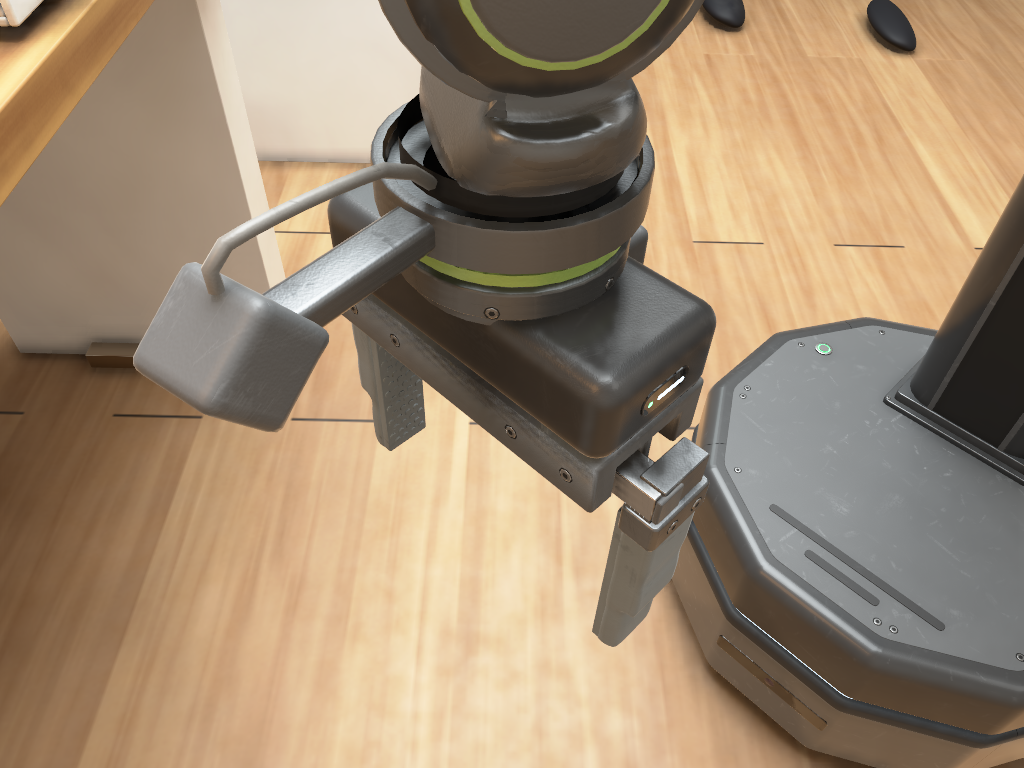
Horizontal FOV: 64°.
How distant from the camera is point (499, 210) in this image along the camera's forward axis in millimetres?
182

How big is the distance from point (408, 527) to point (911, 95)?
1716 millimetres

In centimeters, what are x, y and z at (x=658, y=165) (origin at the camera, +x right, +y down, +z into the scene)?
(32.3, -48.2, 180.2)

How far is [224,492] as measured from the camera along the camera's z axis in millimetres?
1189

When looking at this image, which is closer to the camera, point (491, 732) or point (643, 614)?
point (643, 614)

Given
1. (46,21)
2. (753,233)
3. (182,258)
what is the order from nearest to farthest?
(46,21), (182,258), (753,233)

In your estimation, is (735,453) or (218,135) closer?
(735,453)

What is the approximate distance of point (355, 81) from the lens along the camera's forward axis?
1.645m

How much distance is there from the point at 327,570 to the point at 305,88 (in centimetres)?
102.8

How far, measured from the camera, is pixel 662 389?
0.669 ft

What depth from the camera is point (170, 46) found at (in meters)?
0.983

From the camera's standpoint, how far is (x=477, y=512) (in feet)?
3.854

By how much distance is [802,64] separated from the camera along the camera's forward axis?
2.144m

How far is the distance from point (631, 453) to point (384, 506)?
0.998 meters

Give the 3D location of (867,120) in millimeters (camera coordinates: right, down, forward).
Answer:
(849, -630, 1953)

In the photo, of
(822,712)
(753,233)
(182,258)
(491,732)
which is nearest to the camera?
(822,712)

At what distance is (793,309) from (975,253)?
17.19 inches

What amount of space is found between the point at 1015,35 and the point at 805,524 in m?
2.122

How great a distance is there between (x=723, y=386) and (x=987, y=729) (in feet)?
1.446

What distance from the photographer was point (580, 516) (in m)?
1.173

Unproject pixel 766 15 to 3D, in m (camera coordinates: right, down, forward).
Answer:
(0.731, -1.058, 2.347)

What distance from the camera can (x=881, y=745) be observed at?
34.31 inches

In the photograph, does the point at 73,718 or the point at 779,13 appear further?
the point at 779,13
